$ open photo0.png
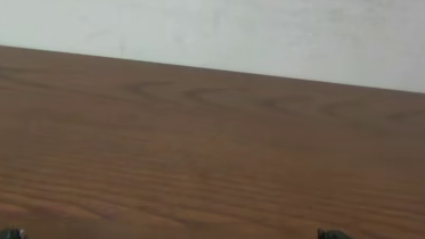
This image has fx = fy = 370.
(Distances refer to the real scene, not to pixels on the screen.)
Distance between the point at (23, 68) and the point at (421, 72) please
Best guess: 26.1 inches.
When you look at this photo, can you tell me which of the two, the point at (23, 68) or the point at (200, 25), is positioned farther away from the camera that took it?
The point at (200, 25) lies farther out.
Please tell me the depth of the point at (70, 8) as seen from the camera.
About 21.6 inches.
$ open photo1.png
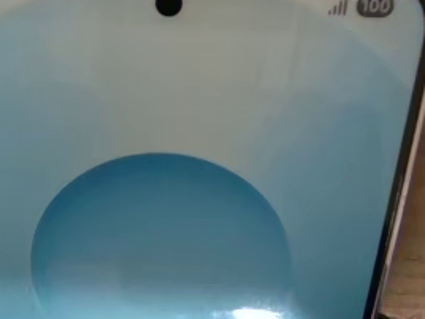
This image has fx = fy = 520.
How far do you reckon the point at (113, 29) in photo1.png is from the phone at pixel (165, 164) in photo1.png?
Approximately 0.8 inches.
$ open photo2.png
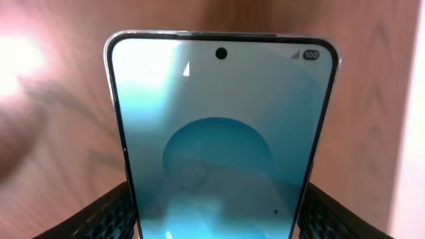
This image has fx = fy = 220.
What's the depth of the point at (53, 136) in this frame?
9.1 inches from the camera.
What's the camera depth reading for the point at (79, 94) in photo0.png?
18.8 inches from the camera.
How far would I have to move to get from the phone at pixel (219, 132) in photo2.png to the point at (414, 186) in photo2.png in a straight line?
It's about 28.6 inches.
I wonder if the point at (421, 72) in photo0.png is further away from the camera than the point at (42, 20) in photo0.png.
yes
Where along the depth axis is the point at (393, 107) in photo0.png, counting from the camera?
I'd estimate 24.7 inches.
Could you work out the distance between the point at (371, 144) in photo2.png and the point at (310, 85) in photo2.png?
roughly 21.2 inches
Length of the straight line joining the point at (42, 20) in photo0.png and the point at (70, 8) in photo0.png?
1.9 inches
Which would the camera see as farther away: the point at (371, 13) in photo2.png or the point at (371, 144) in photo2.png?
The point at (371, 144) in photo2.png lies farther out.
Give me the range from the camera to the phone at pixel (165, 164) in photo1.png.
2.9 inches from the camera.
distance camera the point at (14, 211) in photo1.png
It's roughly 2.9 inches from the lens.
